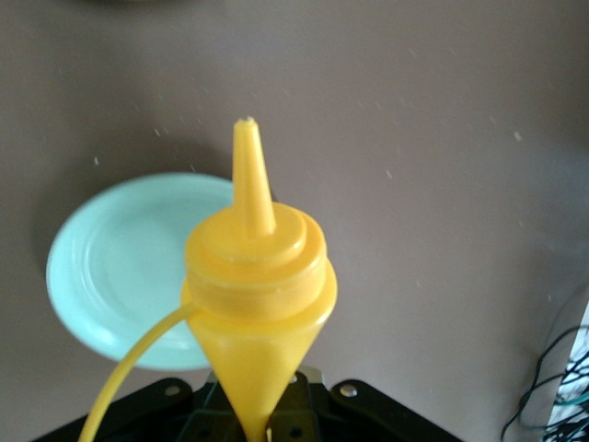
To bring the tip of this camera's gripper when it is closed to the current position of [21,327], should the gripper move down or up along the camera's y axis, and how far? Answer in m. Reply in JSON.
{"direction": "down", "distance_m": 0.030}

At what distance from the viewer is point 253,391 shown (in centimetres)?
10.1

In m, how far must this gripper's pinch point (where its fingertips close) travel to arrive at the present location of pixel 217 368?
0.06

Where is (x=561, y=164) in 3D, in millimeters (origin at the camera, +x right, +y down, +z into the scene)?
(265, -58, 353)

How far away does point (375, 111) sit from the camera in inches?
10.88

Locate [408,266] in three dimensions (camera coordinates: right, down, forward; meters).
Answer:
(0.118, 0.047, 0.376)

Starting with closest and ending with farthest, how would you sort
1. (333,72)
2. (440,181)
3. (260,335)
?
(260,335) < (333,72) < (440,181)

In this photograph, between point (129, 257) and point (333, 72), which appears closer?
point (333, 72)

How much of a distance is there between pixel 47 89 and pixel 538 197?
0.44 meters

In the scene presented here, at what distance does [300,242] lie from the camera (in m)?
0.10

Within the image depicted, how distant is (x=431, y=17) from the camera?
0.25 meters

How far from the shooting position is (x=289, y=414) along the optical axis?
3.63 inches

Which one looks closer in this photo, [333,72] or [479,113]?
[333,72]

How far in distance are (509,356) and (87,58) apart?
626 mm

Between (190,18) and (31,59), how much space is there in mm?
95

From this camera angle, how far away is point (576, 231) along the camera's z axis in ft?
1.36

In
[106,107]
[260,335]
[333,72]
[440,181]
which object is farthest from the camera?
[440,181]

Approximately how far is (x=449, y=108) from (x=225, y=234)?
0.26 meters

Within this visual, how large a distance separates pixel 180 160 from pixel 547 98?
0.31 m

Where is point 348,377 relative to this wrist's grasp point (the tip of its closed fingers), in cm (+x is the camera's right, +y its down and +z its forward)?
(7.7, 14.0, 29.4)

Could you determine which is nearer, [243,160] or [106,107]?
[243,160]

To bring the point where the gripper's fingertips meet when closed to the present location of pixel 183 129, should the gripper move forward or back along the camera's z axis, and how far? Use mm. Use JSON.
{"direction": "forward", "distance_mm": 83}

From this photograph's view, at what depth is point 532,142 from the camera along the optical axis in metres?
0.33

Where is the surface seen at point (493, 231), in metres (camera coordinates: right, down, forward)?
(0.211, 0.010, 0.380)

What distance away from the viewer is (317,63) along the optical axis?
0.25 meters

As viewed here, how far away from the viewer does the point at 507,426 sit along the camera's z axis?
67.4 cm

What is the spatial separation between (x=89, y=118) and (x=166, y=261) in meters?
0.12
